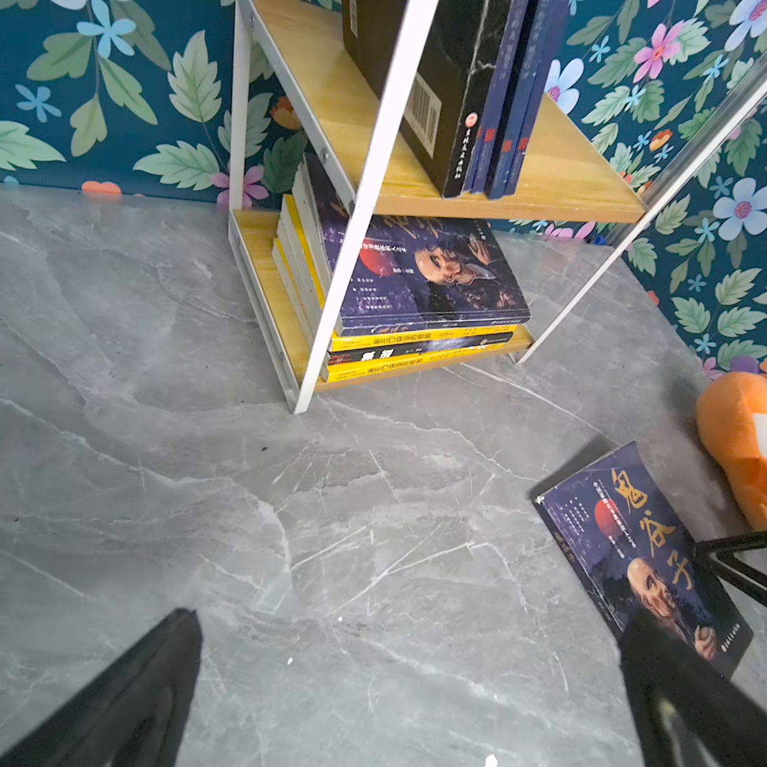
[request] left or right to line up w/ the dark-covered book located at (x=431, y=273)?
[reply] right
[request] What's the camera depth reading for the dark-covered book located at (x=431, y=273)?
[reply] 392 mm
